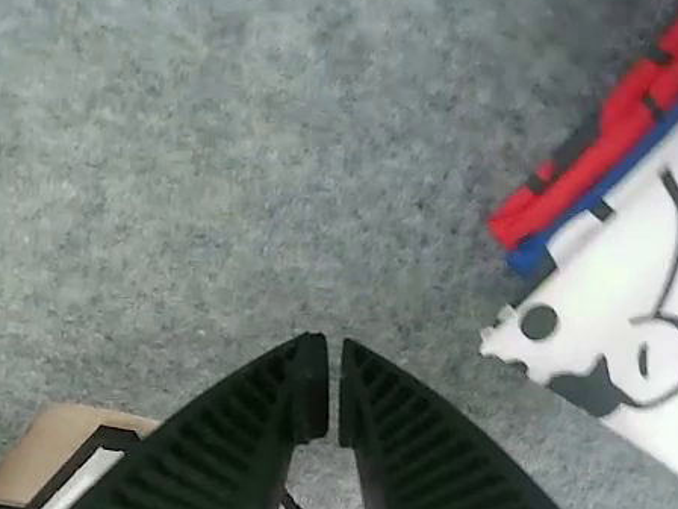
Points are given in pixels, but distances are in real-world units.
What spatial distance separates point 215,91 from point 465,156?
0.246 feet

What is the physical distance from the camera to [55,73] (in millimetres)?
199

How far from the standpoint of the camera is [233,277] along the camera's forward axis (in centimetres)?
22.4

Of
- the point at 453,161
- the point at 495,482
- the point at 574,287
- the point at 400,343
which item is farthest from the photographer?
the point at 400,343

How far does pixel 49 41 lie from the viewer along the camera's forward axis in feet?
0.639

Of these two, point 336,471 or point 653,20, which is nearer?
point 653,20

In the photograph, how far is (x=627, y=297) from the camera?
0.177 meters

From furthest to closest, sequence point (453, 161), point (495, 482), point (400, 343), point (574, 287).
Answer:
point (400, 343) → point (453, 161) → point (574, 287) → point (495, 482)

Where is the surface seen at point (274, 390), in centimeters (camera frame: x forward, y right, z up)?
(11.7, -1.1, -2.3)

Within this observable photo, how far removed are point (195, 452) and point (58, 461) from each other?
0.639 ft

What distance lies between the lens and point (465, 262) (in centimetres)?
21.6

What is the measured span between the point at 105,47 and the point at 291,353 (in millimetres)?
116

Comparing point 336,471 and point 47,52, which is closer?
point 47,52

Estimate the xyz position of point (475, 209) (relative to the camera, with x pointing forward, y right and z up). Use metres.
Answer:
(0.207, 0.042, 0.014)

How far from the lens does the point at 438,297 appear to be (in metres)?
0.222

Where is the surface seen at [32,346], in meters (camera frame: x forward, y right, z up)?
(0.242, -0.105, -0.031)

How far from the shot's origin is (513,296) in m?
0.220

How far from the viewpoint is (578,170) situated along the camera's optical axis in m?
0.185

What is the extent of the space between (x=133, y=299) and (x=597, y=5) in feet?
0.549

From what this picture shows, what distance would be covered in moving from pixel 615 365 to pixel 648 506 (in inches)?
4.27

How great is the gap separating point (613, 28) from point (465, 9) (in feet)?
0.133

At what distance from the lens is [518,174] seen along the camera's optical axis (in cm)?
20.1

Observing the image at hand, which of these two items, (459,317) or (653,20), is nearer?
(653,20)
